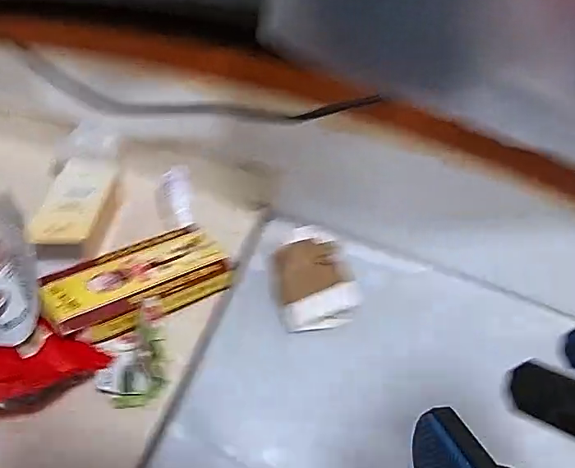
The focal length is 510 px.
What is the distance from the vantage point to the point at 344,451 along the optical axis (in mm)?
303

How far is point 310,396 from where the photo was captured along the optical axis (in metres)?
0.330

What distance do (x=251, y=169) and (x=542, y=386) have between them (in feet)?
1.137

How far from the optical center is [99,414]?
0.281 meters

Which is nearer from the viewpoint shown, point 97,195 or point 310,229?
point 97,195

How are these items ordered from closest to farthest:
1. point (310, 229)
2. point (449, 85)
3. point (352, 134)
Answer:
point (449, 85) → point (352, 134) → point (310, 229)

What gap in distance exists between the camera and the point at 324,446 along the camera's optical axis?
30.2 centimetres

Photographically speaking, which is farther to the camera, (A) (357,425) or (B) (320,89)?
(B) (320,89)

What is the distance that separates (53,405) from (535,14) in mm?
380

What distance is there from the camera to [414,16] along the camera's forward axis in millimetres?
263

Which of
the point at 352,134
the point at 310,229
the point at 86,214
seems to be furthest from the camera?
the point at 310,229

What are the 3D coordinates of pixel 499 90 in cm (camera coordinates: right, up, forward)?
(13.3, 8.8, 28.5)

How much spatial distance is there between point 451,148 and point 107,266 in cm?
27.9

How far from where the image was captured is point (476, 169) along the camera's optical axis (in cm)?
39.7

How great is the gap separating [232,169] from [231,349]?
17.7 cm

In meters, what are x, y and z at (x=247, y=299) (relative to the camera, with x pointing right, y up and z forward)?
(-0.030, -0.050, 0.385)

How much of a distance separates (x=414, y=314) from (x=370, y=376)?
8.1cm

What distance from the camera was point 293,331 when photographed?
0.370 meters

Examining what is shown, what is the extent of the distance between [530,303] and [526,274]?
35 mm

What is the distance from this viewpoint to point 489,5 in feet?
0.840

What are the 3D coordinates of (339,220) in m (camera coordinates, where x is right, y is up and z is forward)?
(0.047, 0.013, 0.459)

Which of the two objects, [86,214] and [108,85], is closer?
[86,214]

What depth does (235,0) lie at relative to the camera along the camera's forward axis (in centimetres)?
32.0
